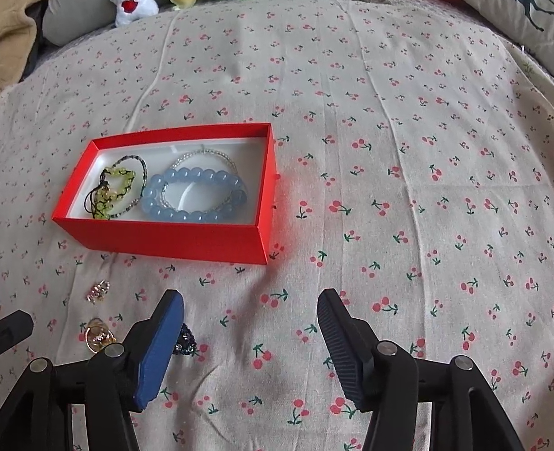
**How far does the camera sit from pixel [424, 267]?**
18.8 cm.

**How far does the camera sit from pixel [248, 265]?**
20.5 cm.

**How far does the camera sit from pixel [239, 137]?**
21.3 cm.

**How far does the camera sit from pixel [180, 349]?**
16.8 cm.

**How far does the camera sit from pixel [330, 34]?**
32.7 cm.

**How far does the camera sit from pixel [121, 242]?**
19.6 cm.

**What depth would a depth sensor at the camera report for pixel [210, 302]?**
About 19.4 cm.

